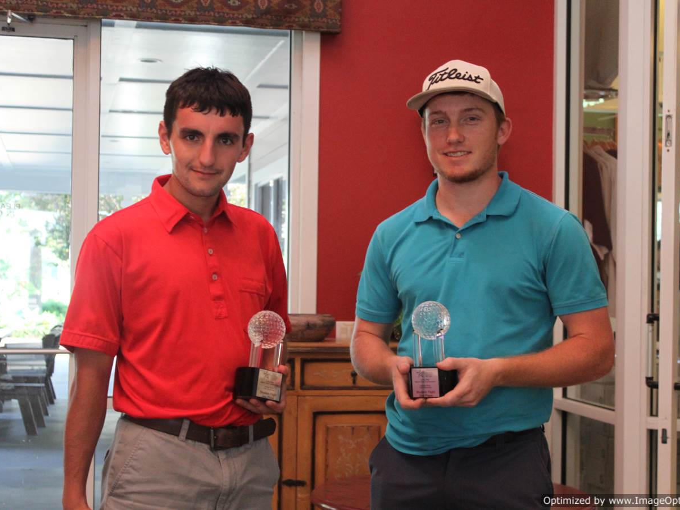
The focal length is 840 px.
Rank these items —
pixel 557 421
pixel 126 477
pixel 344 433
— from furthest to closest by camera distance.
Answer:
pixel 557 421 > pixel 344 433 > pixel 126 477

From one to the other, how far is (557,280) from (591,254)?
0.40 ft

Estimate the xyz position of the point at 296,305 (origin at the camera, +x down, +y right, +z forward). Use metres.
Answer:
(0.25, -0.21, 4.09)

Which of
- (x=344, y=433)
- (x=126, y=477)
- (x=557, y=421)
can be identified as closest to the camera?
(x=126, y=477)

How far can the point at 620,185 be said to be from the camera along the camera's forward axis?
3499 mm

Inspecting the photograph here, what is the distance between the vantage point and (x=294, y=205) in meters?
4.12

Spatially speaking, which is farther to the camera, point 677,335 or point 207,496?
point 677,335

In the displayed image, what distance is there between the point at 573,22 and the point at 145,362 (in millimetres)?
3236

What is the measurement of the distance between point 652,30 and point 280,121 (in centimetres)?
183

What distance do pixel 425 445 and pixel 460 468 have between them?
84mm

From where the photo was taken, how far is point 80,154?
3.98 metres

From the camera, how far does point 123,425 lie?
1.74m

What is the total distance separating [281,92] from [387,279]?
2579 mm

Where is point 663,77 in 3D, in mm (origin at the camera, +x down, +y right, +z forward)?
(-644, 1171, 3026)

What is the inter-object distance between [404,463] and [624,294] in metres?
2.06

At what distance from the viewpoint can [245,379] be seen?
1741mm

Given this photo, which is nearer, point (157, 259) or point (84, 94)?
point (157, 259)

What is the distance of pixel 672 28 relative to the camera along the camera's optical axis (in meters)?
2.97

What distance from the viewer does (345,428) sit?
3.57 meters

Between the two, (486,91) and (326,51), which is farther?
(326,51)

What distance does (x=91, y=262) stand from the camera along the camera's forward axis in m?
1.72

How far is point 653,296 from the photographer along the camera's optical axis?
3.39 m

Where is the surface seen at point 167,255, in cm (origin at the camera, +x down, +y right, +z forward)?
(0, -36, 177)
